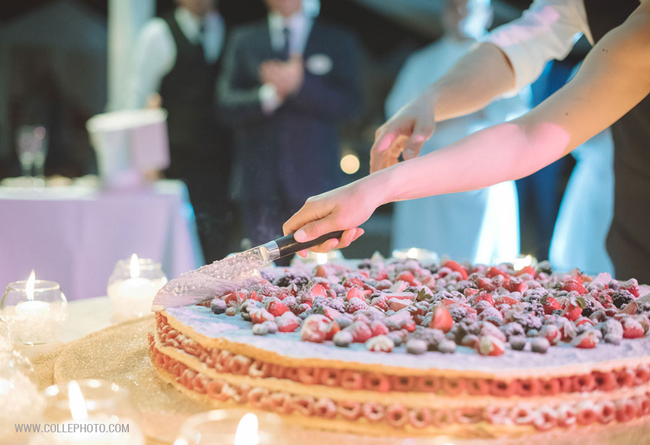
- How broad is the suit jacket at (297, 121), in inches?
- About 17.4 inches.
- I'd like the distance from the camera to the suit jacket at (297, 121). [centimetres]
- About 289.3 centimetres.
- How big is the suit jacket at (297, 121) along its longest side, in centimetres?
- About 65.4 centimetres.
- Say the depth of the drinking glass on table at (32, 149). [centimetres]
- About 291.3 centimetres.
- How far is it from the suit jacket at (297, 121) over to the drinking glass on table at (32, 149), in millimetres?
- About 896 millimetres.
